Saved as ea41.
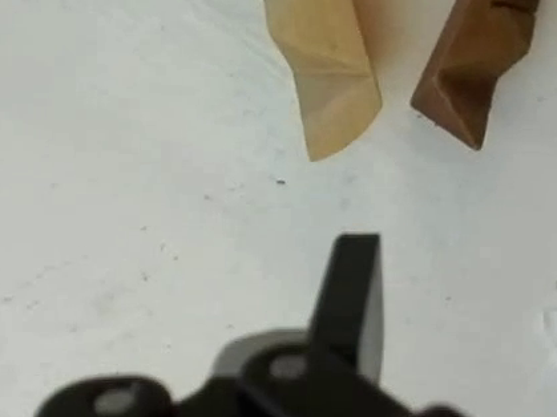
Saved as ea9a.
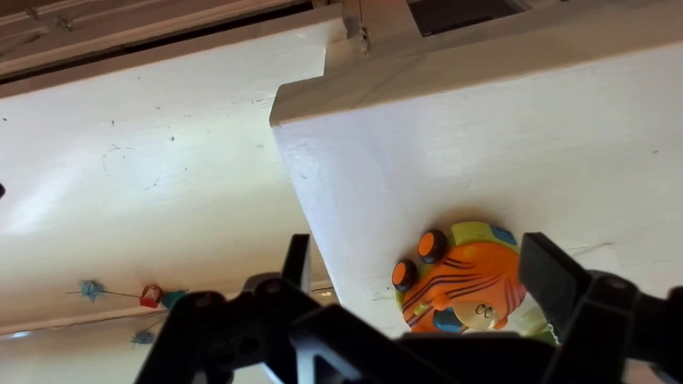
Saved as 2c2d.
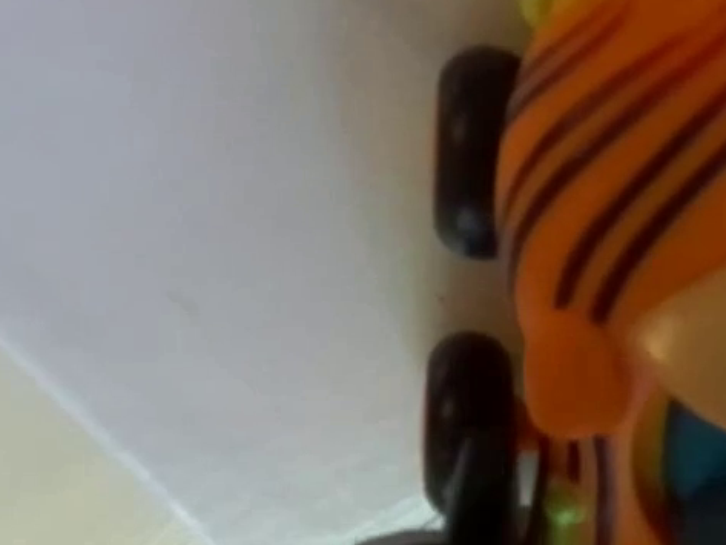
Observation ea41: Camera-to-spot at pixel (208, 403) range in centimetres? 12.2
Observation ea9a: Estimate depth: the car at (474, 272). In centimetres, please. 29.5
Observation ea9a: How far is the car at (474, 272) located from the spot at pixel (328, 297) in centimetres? 45.9
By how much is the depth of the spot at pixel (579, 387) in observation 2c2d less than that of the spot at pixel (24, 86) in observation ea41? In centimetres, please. 17.2
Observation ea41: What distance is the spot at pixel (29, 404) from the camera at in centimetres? 33.2
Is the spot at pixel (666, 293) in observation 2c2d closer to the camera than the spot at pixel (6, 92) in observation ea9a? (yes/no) Yes
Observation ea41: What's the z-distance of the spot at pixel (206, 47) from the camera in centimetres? 28.0
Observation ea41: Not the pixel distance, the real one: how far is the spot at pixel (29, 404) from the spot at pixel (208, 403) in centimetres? 22.4
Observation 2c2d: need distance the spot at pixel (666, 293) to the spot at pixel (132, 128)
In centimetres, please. 9.4
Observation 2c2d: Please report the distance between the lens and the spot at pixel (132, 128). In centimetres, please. 17.7
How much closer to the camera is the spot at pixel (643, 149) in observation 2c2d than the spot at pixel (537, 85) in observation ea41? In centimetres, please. 15.8
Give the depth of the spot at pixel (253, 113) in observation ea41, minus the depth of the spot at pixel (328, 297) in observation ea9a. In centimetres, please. -43.1
